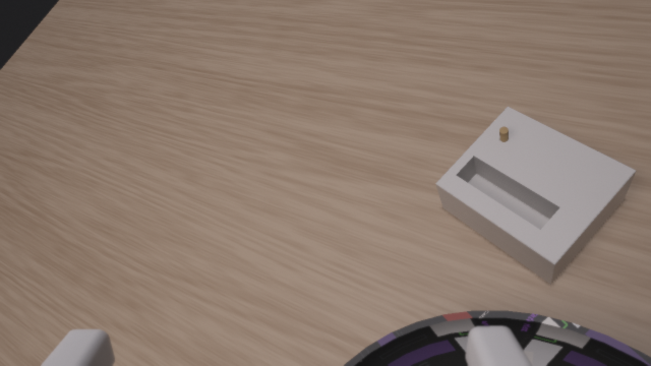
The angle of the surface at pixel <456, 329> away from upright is 13 degrees.
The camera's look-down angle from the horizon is 55 degrees.
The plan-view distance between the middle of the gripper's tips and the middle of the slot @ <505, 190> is 13.4 centimetres.
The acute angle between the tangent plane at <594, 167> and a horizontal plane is 0 degrees.
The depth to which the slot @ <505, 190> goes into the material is 2.4 centimetres.
